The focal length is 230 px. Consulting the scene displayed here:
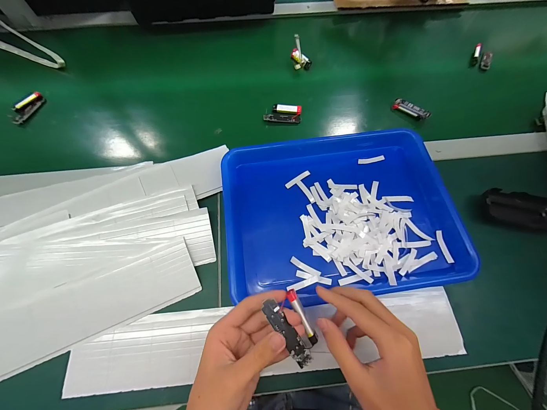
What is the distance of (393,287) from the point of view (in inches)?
11.53

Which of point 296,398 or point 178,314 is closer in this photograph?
point 178,314

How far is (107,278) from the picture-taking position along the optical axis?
1.004ft

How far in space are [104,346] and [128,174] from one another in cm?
23.9

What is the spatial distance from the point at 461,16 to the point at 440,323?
77.5 centimetres

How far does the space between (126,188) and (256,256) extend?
0.22 m

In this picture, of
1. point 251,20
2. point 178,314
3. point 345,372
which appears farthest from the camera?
point 251,20

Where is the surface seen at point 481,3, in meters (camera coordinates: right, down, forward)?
(0.553, -0.535, 0.618)

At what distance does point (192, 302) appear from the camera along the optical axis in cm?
31.3

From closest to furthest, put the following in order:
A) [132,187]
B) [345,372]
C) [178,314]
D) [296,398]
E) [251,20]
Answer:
[345,372]
[178,314]
[132,187]
[296,398]
[251,20]

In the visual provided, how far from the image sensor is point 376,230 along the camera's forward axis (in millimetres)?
335

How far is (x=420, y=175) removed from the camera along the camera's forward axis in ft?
1.21

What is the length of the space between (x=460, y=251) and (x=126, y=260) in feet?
1.50

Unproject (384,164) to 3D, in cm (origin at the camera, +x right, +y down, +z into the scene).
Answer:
(18.7, -6.8, 39.3)

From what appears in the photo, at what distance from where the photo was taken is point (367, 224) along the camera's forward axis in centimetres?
34.8

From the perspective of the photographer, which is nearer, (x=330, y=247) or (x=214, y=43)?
(x=330, y=247)

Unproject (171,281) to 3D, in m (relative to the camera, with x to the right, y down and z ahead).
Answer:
(-0.138, 0.103, 0.316)

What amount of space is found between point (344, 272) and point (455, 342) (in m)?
0.16

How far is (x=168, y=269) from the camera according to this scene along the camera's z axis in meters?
0.32

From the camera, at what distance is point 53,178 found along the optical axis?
1.726 ft

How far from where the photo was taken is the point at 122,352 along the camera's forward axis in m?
0.29

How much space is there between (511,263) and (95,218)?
26.18 inches

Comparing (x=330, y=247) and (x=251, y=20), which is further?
(x=251, y=20)
